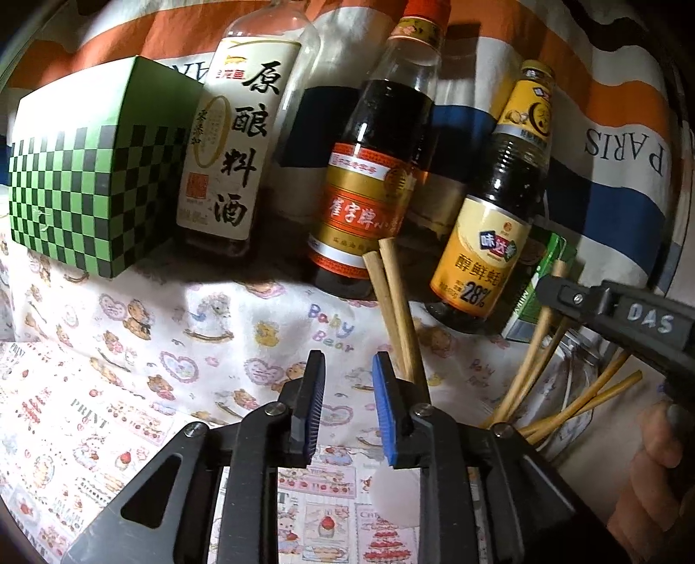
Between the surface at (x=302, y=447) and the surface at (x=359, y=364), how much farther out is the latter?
about 4.8 in

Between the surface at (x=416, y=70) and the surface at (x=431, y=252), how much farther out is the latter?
about 3.3 in

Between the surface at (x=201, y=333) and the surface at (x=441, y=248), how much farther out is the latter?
about 1.9 in

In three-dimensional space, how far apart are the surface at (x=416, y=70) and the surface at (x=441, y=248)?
about 5.8 in

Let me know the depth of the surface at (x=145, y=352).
about 6.8 in

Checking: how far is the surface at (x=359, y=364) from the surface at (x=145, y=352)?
about 7.0 in

